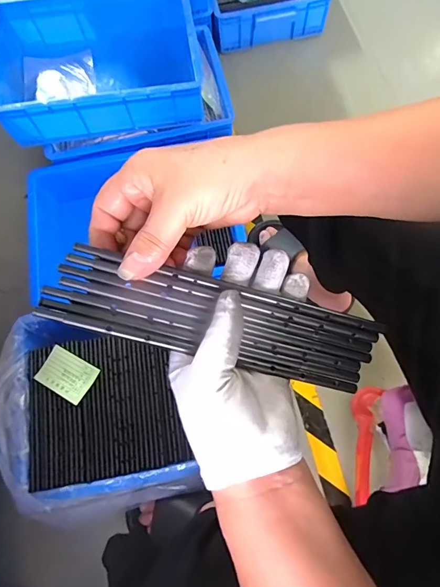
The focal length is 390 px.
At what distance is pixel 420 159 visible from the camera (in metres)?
0.265

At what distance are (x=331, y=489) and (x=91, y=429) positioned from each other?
42.1 cm

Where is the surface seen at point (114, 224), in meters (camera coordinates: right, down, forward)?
(-0.073, -0.048, 0.275)

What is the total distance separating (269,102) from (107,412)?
0.966 m

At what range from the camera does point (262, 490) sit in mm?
228

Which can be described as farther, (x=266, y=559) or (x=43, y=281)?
(x=43, y=281)

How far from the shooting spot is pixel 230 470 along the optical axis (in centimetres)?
22.8

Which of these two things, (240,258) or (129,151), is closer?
(240,258)

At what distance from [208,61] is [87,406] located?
781mm

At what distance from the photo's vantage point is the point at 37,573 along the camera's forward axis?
668 millimetres

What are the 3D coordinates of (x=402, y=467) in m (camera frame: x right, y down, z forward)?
(0.227, 0.216, 0.480)

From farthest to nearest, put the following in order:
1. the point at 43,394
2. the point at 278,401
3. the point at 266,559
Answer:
1. the point at 43,394
2. the point at 278,401
3. the point at 266,559

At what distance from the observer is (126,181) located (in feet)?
0.842

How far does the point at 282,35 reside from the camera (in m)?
1.016

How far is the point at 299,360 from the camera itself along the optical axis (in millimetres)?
278

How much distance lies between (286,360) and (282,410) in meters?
0.037

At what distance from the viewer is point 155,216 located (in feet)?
0.796

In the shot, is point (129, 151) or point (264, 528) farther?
point (129, 151)

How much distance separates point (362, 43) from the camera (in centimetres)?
103.2

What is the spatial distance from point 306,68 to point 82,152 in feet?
2.209

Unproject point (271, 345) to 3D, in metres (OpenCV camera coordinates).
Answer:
(0.037, 0.036, 0.275)

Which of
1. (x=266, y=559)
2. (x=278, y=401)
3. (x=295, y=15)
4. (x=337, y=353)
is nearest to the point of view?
(x=266, y=559)

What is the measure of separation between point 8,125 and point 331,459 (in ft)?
2.884
